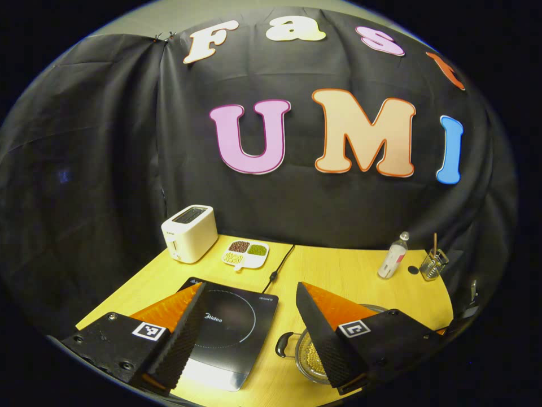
Which is the far one, the point at column 145, row 290 or the point at column 194, row 116?
point at column 194, row 116
Judge whether the point at column 324, row 118 lies more than 20 cm away from the camera. Answer yes or no.
yes
Would the point at column 217, row 337 be more than 10 cm from the camera in this shot? Answer yes or no.
yes
Find the distance between the point at column 121, row 298 and the camera. Measure in centimeters. Number only.
31.4
Determine the distance from the point at column 139, row 100 to the point at column 217, row 337. Measure in centimeters. Number only.
97.0
How far away from the viewer does the point at column 197, row 89 sit in centimeters? Number only.
51.1
